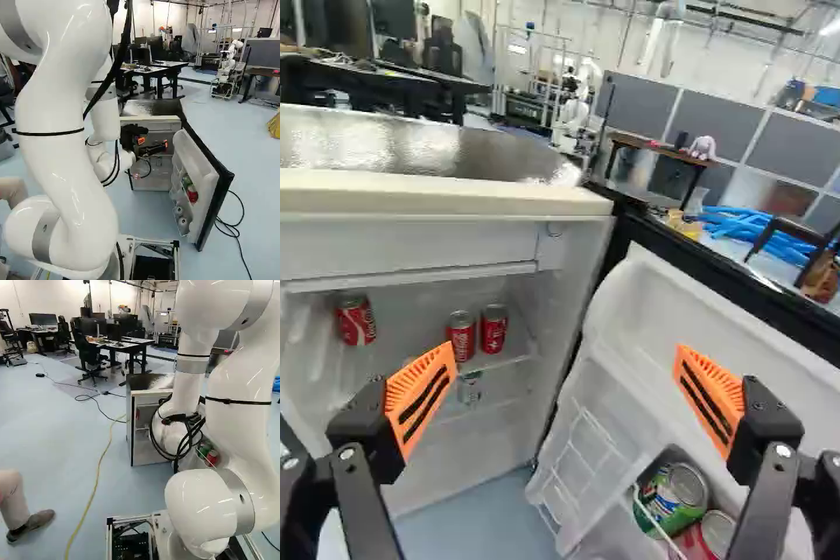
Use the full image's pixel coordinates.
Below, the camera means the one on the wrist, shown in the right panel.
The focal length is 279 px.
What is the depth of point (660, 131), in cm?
292.3
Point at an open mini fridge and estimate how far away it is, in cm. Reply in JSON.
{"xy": [397, 192], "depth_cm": 25.3}
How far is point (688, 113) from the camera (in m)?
2.79
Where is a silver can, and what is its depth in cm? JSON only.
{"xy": [468, 387], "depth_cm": 65.6}
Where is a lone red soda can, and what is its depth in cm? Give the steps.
Position in the image: (356, 321)
Edges: (352, 295), (359, 344)
Span in the image = √((359 − 352)² + (344 − 295)²) = 49 px
Physical span ≈ 10.1 cm
Depth = focal length × physical span / span in the image = 279 × 10.1 / 49 = 57.5 cm
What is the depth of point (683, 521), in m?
0.35
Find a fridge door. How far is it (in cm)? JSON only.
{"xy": [683, 308], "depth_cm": 34.1}
